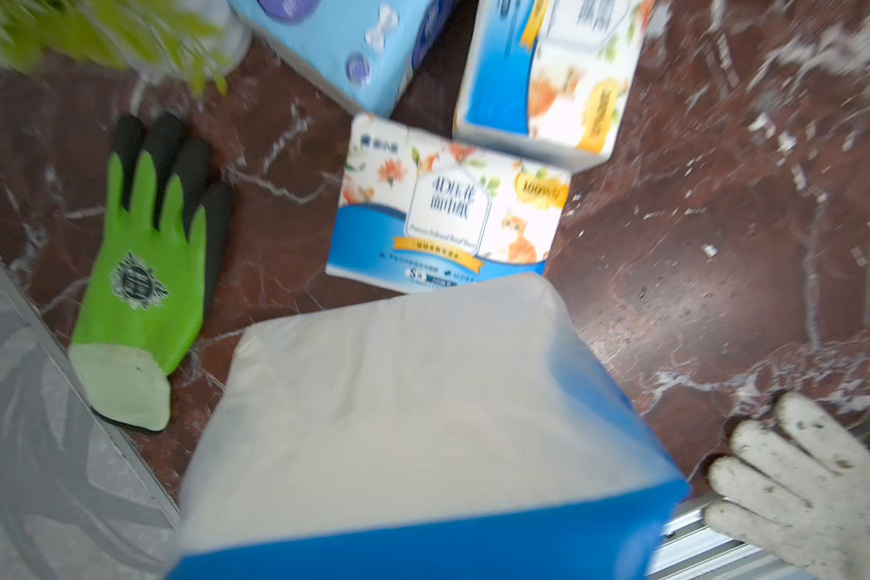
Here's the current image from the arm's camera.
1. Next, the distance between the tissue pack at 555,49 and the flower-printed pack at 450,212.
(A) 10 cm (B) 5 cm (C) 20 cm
A
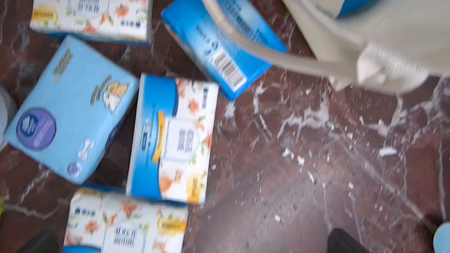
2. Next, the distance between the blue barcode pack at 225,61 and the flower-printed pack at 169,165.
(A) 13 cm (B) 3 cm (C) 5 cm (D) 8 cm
A
